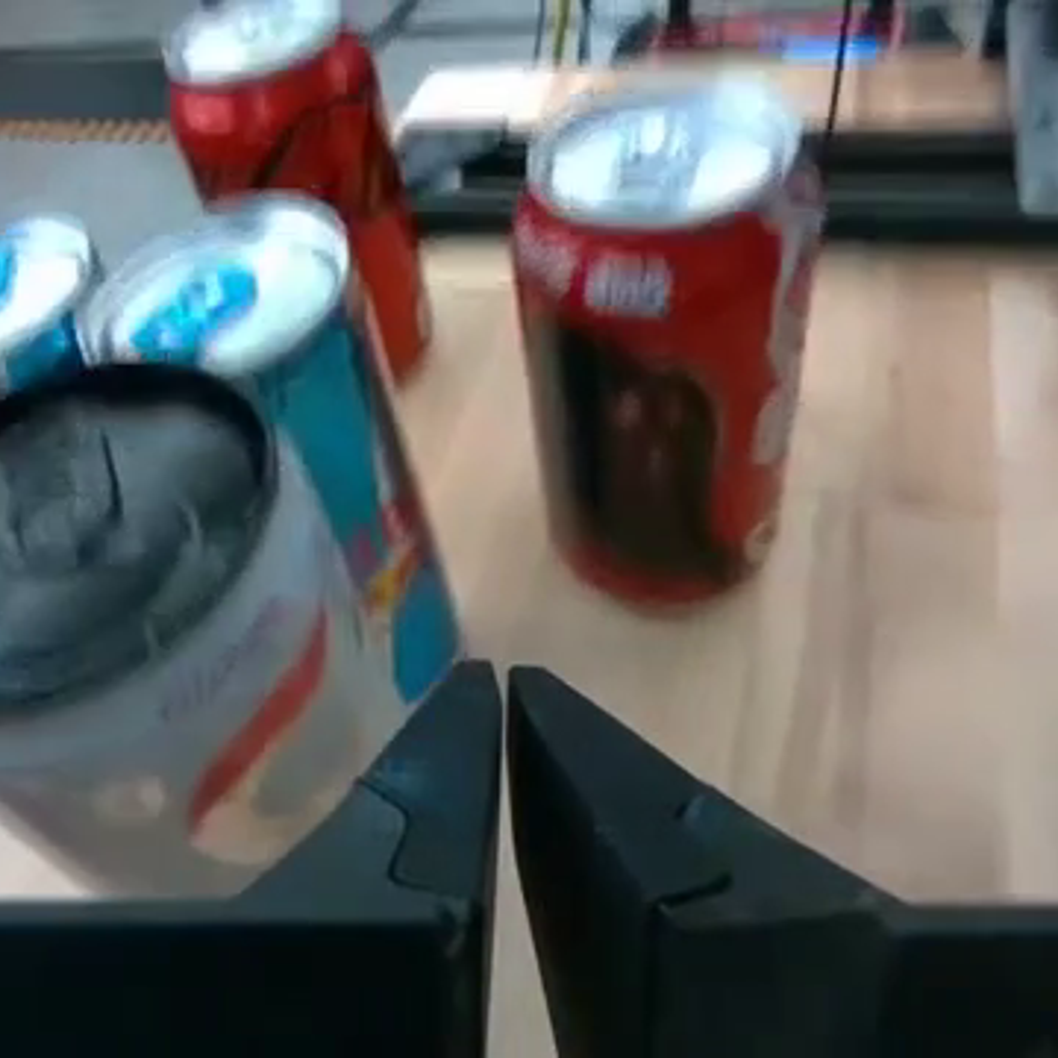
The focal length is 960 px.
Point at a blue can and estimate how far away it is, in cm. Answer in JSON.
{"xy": [233, 298], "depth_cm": 17.0}
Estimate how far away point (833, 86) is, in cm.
49.9
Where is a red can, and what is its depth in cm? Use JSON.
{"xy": [671, 207], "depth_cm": 18.2}
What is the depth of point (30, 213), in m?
2.433
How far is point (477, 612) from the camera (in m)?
0.279
